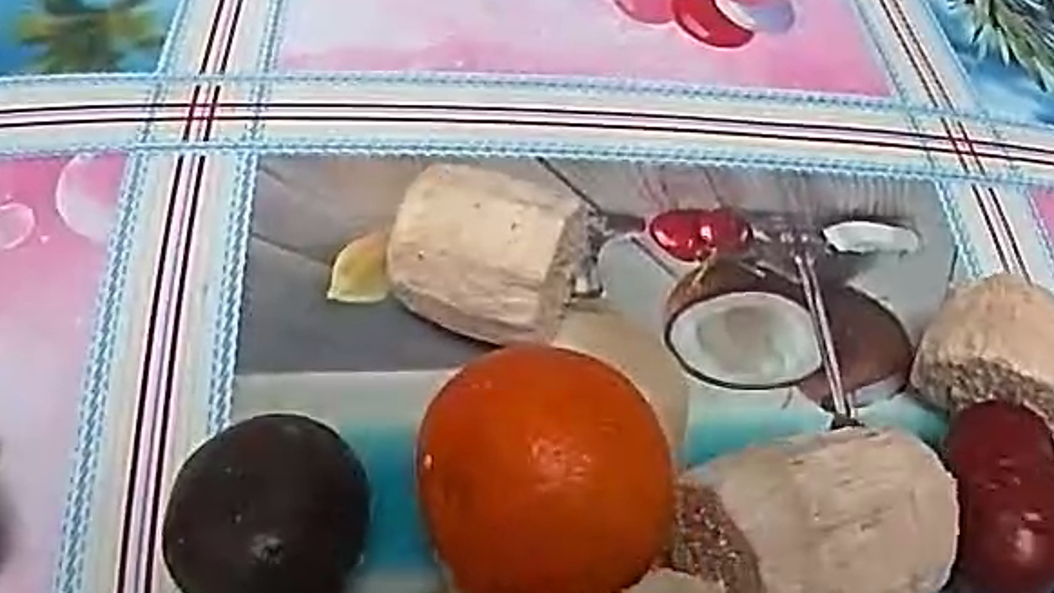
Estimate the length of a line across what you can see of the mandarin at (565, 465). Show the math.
Actual span ~ 3.0 cm
Edge pixels: (431, 536), (656, 419)
Span in the image = sqrt((656 - 431)**2 + (536 - 419)**2) = 254 px
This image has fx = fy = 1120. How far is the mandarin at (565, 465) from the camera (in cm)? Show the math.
Distance from the camera = focal length * actual span / span in the image = 1120 * 3.0 / 254 = 13.2 cm
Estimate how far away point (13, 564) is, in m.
0.13
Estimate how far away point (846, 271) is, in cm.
19.0
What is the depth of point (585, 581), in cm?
12.5
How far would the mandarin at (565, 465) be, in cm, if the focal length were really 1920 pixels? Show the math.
Distance from the camera = focal length * actual span / span in the image = 1920 * 3.0 / 254 = 22.7 cm
